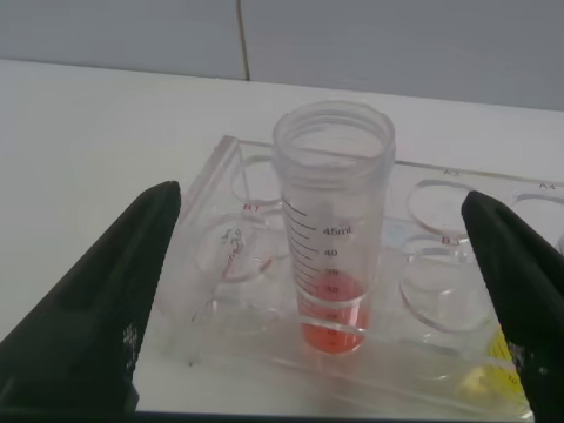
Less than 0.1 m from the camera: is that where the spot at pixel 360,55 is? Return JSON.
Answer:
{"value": false}
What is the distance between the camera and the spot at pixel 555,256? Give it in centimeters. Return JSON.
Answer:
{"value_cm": 8.6}
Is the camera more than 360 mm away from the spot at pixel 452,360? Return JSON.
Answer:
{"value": false}
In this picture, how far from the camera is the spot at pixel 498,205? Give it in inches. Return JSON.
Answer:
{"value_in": 4.1}
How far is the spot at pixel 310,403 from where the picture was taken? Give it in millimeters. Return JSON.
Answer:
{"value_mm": 160}
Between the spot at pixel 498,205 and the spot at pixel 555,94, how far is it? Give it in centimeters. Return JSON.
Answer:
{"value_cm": 24.7}
